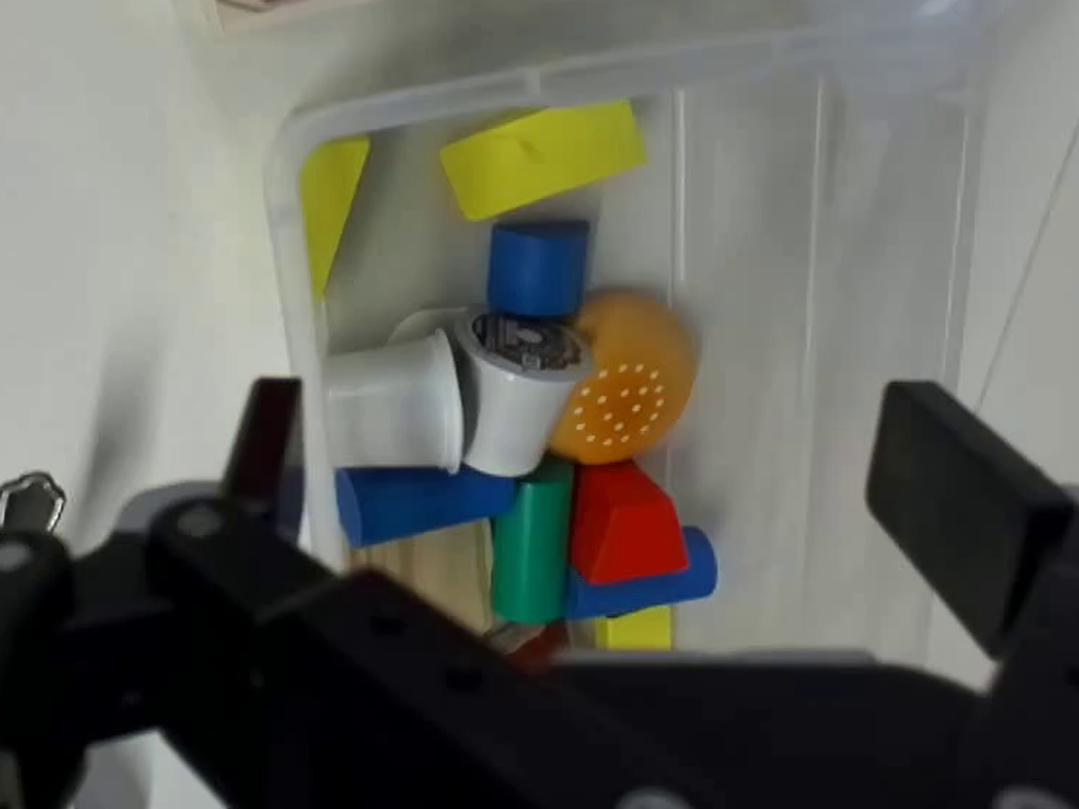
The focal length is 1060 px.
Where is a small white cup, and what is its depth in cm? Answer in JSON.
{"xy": [393, 387], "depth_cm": 35.5}
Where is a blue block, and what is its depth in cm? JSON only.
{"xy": [399, 503], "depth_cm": 37.2}
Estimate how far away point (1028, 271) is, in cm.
46.8
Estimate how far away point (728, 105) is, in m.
0.398
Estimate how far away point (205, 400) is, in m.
0.376
